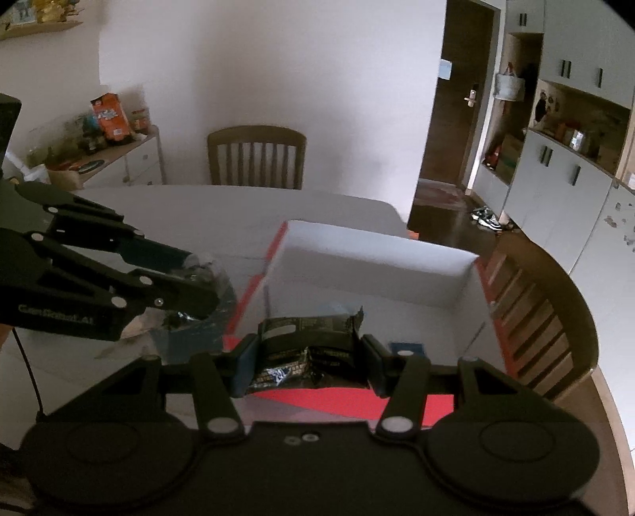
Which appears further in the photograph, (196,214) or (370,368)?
(196,214)

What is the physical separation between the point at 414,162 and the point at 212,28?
1138 millimetres

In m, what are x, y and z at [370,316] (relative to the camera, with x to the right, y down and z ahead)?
(0.088, 0.066, 0.424)

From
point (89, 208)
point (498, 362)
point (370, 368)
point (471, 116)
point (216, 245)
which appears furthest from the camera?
point (471, 116)

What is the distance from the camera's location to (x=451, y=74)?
87.24 inches

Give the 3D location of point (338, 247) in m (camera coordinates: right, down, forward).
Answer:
(0.039, -0.034, 0.417)

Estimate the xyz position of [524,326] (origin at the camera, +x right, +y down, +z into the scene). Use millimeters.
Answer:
(543, 140, 602)

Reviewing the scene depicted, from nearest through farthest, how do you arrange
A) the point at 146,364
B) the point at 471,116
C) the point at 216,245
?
the point at 146,364, the point at 216,245, the point at 471,116

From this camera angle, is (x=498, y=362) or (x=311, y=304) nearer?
(x=498, y=362)

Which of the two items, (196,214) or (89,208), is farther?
(196,214)

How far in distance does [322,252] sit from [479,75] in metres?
3.134

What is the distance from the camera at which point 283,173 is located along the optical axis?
1322mm

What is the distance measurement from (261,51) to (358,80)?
43.8cm

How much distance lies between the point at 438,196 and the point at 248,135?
2.185 metres

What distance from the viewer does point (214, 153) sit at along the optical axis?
1.238 meters

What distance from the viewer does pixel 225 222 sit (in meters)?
0.601

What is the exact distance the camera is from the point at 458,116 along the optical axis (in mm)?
2494

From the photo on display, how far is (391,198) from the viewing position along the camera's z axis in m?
1.434

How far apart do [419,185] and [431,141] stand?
511 millimetres

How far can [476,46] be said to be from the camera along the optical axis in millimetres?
1968

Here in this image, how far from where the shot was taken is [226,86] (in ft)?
3.598

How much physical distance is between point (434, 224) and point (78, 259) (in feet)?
8.308

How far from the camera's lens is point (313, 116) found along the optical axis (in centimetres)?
119.0
